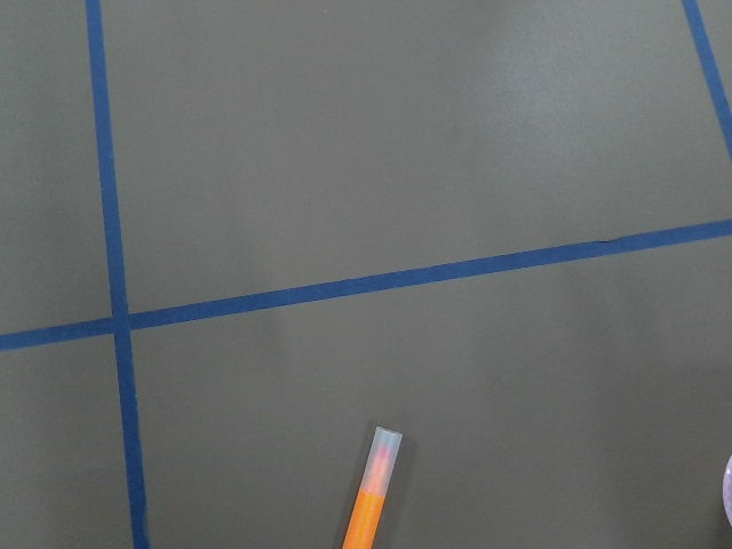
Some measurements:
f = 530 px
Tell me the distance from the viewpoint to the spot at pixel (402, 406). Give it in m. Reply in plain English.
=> The spot at pixel (402, 406) is at a depth of 0.318 meters.
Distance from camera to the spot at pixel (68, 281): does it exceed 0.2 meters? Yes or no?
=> Yes
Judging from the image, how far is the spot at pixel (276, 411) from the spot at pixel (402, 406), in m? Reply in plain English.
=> The Euclidean distance from the spot at pixel (276, 411) to the spot at pixel (402, 406) measures 0.075 meters.
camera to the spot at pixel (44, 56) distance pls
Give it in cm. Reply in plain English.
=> The distance from the camera to the spot at pixel (44, 56) is 35.2 centimeters.
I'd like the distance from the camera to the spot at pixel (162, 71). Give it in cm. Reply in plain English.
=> The spot at pixel (162, 71) sits 35.0 centimeters from the camera.
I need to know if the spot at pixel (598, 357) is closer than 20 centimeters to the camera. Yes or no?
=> No
